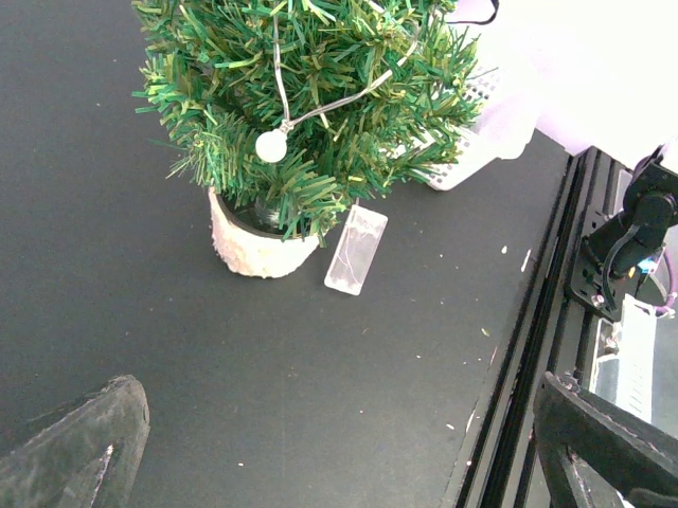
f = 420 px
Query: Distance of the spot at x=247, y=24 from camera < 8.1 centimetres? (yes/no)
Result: No.
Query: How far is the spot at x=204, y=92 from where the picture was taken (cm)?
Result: 20.6 centimetres.
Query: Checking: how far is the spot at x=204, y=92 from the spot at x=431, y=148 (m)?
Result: 0.144 metres.
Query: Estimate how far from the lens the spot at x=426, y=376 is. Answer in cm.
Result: 36.4 centimetres.
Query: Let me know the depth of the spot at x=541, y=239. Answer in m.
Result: 0.536 metres.
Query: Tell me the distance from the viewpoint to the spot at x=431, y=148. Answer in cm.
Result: 27.2 centimetres.
